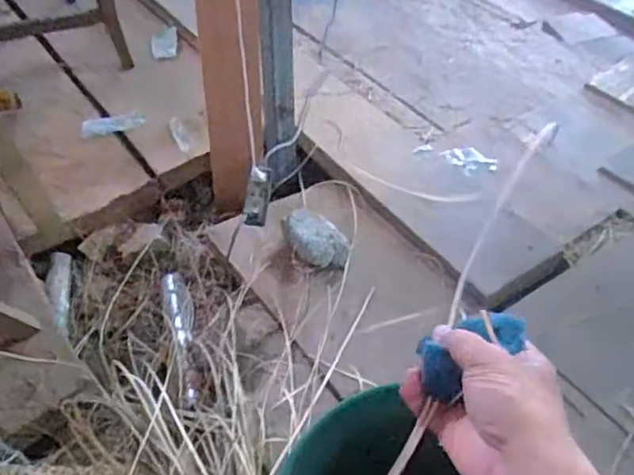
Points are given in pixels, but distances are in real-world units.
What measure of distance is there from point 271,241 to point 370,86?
1.871 feet

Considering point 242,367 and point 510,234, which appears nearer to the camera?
point 242,367

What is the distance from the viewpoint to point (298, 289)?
3.722ft

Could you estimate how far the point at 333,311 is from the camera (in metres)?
1.083

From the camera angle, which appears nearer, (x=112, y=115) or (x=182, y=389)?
(x=182, y=389)

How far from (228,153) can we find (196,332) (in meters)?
0.357

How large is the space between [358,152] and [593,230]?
0.498 metres

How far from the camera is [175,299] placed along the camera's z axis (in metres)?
1.190

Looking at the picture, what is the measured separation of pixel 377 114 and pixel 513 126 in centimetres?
32.0

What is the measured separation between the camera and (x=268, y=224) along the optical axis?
1.220 meters

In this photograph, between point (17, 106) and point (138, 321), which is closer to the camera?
point (138, 321)

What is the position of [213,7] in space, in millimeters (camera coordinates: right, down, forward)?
(-178, -395, 1082)

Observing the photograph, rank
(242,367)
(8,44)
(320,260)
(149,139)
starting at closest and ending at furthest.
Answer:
1. (242,367)
2. (320,260)
3. (149,139)
4. (8,44)

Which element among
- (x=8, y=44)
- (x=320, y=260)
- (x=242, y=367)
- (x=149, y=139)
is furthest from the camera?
(x=8, y=44)

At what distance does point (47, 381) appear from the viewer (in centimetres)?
101.1

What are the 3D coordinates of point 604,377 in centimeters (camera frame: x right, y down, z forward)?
(46.3, 22.5, 101.4)

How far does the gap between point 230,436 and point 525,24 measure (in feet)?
4.885

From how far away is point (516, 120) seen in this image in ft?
4.930

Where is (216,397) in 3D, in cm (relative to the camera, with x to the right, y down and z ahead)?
(-15.7, 25.0, 98.7)

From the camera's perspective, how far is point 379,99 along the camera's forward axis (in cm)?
154.1

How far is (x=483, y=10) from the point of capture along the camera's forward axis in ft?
6.194

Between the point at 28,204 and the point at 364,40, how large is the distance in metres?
1.044

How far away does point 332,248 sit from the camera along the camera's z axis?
1139mm
